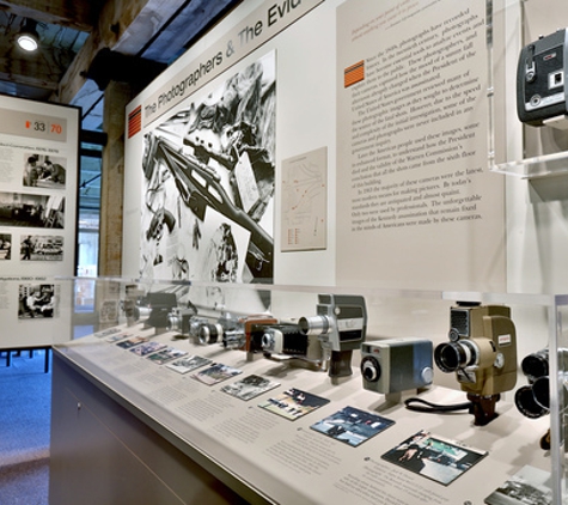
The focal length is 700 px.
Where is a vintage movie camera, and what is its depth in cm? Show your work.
Location: (481, 356)
Opposite edges: (476, 303), (486, 424)
Apparent size = sqrt((486 - 476)^2 + (424 - 303)^2) = 121 px
Actual size: about 23.4 cm
Distance from the camera = focal length * actual size / apparent size = 700 * 23.4 / 121 = 135.4 cm
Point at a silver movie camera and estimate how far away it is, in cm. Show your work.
Location: (337, 329)
Opposite edges: (337, 294), (339, 376)
Apparent size = sqrt((339 - 337)^2 + (376 - 294)^2) = 82 px
Actual size: about 19.0 cm
Distance from the camera = focal length * actual size / apparent size = 700 * 19.0 / 82 = 162.2 cm
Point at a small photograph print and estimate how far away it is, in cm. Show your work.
Location: (434, 457)
Opposite edges: (384, 454), (482, 458)
Apparent size = sqrt((482 - 384)^2 + (458 - 454)^2) = 98 px
Actual size: about 17.7 cm
Distance from the camera = focal length * actual size / apparent size = 700 * 17.7 / 98 = 126.4 cm
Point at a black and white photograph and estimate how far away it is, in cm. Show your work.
Location: (214, 184)
Opposite edges: (190, 278), (257, 60)
Apparent size = sqrt((257 - 190)^2 + (278 - 60)^2) = 228 px
Actual size: about 101.4 cm
Distance from the camera = focal length * actual size / apparent size = 700 * 101.4 / 228 = 311.3 cm
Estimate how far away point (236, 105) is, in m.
3.00
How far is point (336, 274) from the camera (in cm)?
229.5
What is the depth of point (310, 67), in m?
2.49
